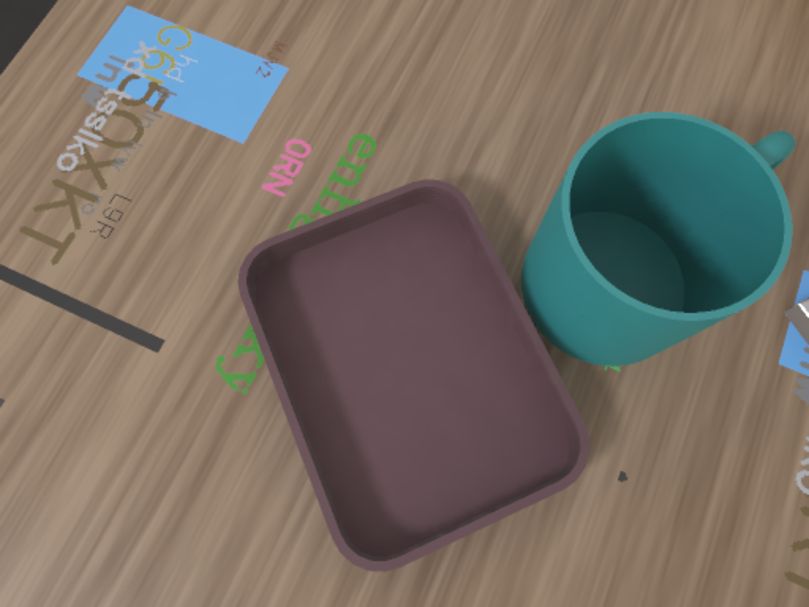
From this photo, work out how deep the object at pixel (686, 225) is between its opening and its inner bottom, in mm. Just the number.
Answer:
72
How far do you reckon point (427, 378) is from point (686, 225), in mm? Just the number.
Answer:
126
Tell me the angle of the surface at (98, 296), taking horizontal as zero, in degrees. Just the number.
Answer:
0
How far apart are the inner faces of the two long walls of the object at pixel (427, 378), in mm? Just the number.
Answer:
97
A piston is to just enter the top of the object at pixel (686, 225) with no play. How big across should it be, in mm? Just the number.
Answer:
70
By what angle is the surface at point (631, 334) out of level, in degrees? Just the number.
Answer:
90
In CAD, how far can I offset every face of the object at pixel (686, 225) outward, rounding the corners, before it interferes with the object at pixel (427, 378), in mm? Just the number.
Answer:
6
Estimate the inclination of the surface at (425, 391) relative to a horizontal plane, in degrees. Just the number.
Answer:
0
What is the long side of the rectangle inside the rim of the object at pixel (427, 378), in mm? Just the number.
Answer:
132
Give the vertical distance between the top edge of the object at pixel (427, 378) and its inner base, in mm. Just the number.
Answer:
16
